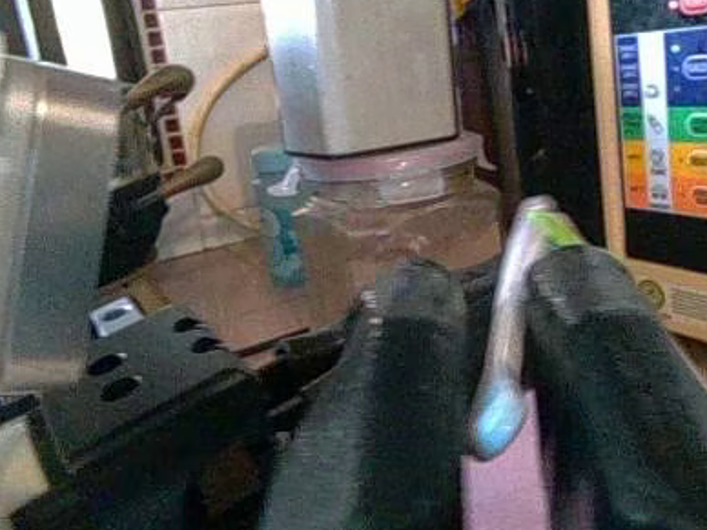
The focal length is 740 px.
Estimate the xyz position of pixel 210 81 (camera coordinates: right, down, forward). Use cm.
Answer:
(-16.3, -21.2, 85.3)

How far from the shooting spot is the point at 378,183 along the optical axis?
43.4 cm

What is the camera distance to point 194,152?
2.813ft

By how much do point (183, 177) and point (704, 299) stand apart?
398 millimetres

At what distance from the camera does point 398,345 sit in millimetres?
74

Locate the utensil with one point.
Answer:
(509,317)

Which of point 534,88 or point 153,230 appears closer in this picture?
point 534,88

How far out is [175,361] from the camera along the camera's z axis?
4.87 inches

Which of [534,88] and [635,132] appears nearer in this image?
[635,132]

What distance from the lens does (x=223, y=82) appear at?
2.765ft

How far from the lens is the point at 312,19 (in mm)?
415

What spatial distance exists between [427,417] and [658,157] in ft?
1.201

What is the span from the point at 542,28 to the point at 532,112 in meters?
0.055

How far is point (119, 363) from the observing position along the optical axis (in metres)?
0.128

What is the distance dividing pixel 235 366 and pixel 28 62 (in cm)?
5.4

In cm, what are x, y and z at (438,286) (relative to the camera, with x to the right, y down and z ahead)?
(1.0, 0.2, 8.6)

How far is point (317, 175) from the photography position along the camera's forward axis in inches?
18.09

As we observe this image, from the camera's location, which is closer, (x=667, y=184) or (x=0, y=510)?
(x=0, y=510)
